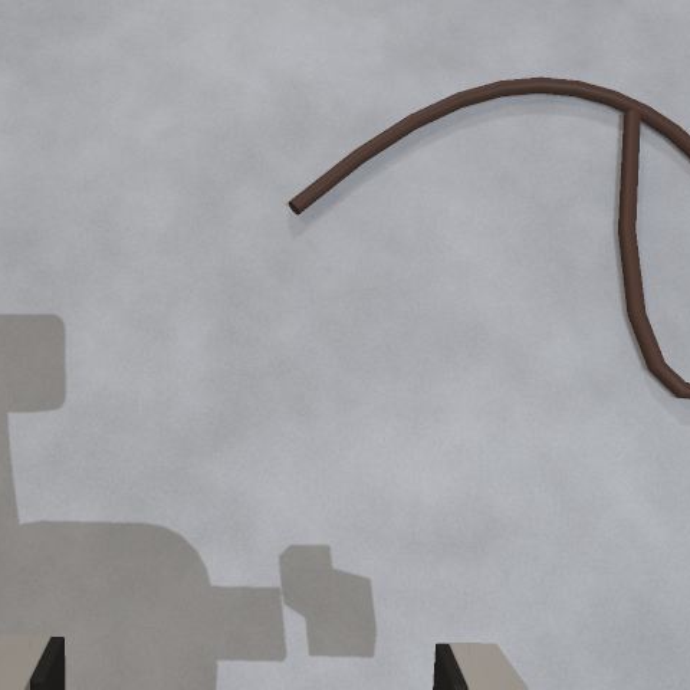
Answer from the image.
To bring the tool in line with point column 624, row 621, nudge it right.
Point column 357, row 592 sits 3.7 in from the gripper's fingertips.
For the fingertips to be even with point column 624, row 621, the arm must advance 3.2 in.
